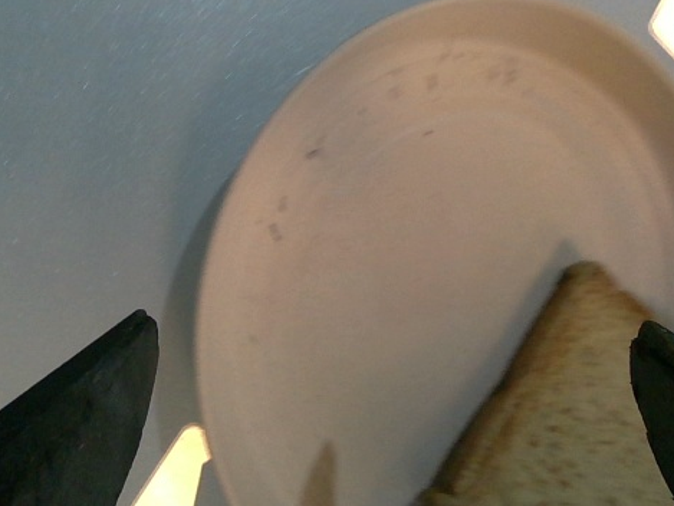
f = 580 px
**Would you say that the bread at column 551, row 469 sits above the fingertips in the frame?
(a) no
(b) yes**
a

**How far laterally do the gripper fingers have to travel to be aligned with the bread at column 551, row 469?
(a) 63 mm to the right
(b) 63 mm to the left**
a

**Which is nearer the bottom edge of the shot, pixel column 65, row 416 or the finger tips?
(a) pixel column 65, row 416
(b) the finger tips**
a

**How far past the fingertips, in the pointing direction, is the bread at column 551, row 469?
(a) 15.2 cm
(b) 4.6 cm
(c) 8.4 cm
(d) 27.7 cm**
b

